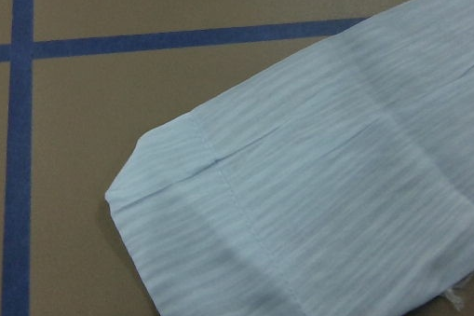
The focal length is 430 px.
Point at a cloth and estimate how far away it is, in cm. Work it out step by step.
Position in the image: (320, 199)
Opposite edges: (295, 54), (420, 304)
Apparent span = √((420 - 295)² + (304 - 54)²) = 280 px
True span ≈ 12.1 cm
Depth = focal length × true span / apparent span = 430 × 12.1 / 280 = 18.6 cm
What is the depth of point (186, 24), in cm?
22.3
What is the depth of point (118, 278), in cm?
17.0
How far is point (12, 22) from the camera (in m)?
0.213
